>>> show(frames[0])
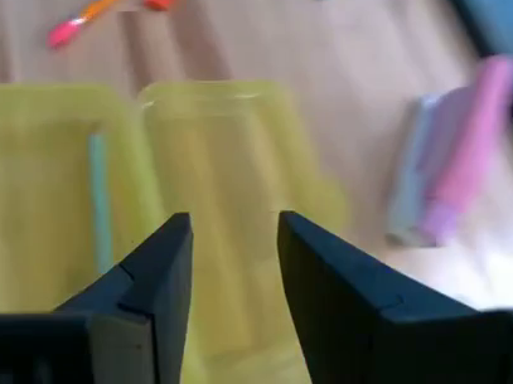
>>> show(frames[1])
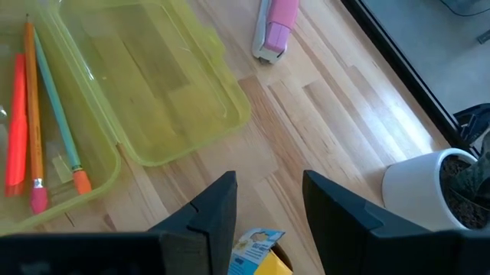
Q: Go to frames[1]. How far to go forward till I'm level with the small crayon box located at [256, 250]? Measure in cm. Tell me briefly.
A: About 6.0 centimetres along the axis.
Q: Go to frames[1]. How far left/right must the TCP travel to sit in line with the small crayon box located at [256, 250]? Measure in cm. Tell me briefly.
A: Just about 0.6 centimetres left.
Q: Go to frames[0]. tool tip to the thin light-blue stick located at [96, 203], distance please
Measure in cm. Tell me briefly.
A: My estimate: 18.8 centimetres.
